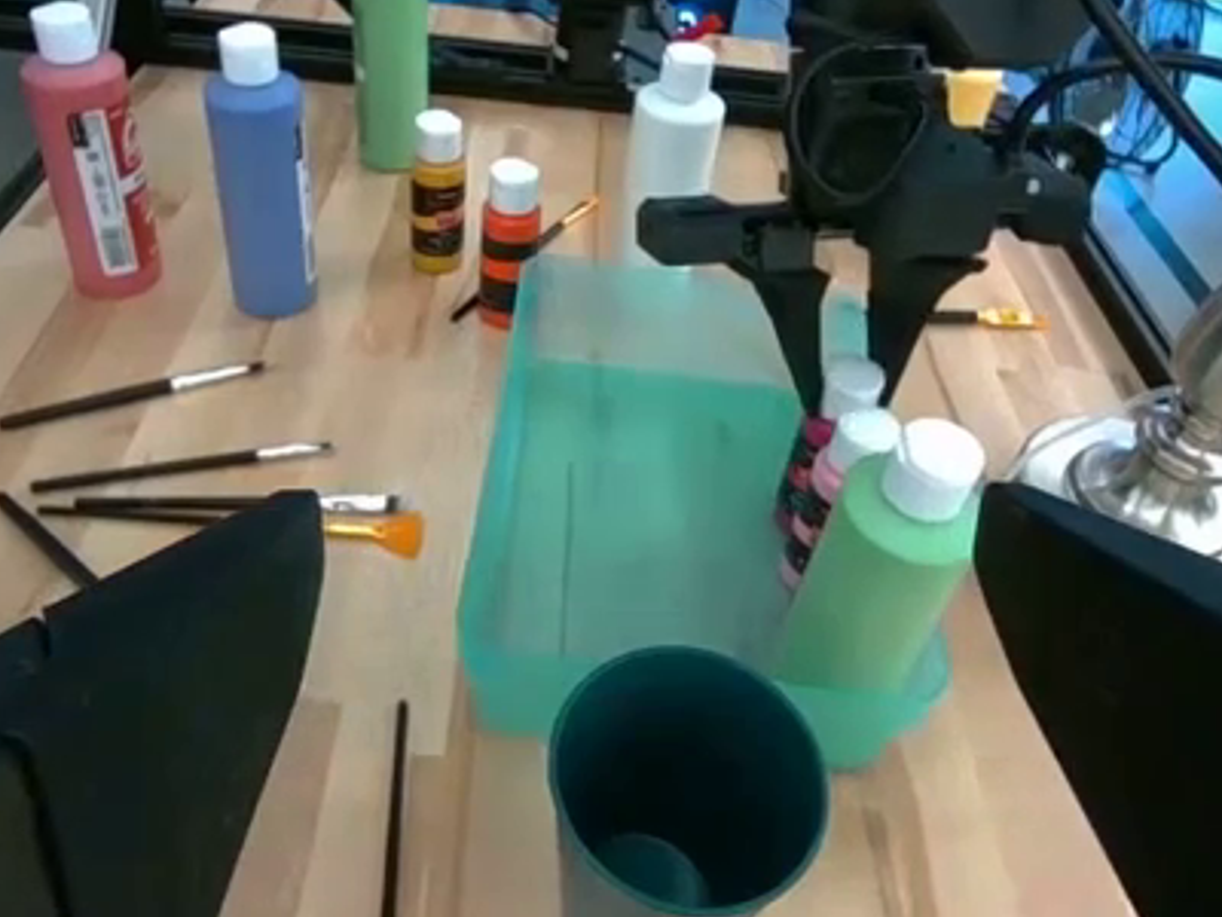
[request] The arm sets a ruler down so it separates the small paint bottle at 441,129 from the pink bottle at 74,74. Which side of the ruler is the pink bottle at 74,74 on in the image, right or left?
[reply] Left.
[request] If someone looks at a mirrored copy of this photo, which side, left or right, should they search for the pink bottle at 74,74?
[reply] Right.
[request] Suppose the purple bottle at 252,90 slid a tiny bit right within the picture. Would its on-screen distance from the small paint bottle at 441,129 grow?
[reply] No.
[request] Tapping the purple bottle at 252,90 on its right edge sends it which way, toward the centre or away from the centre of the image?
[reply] Away from the centre.
